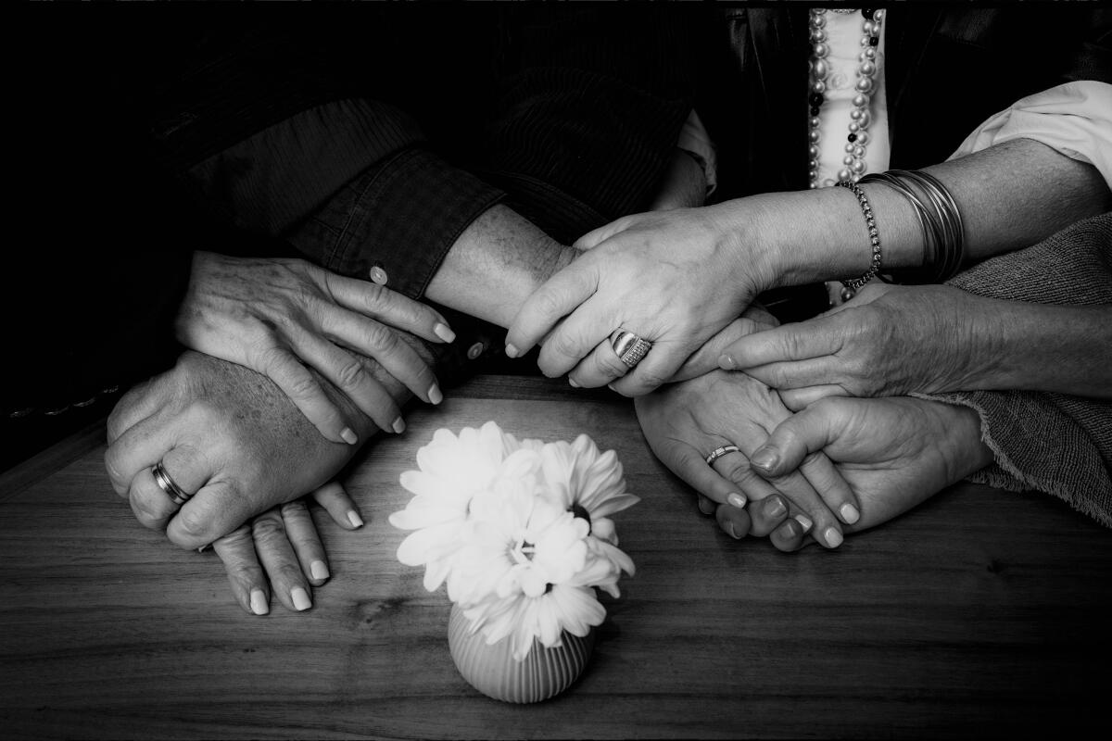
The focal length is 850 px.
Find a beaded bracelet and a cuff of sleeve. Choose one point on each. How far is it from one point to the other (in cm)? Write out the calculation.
Beaded bracelet: pixel (872, 240), depth ≈ 54.7 cm
Cuff of sleeve: pixel (396, 221), depth ≈ 53.2 cm
Difference in the image plane ≈ 30.4 cm
Depth difference = 54.7 − 53.2 = 1.5 cm
Total distance = √(difference in the image plane² + depth difference²) = √(30.4² + 1.5²) = 30.4 cm
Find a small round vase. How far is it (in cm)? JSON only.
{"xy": [511, 671], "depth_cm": 36.9}
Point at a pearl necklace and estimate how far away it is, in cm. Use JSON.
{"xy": [858, 99], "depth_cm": 67.2}
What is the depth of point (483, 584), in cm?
32.9
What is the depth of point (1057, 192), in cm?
56.3
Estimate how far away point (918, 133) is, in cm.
65.5
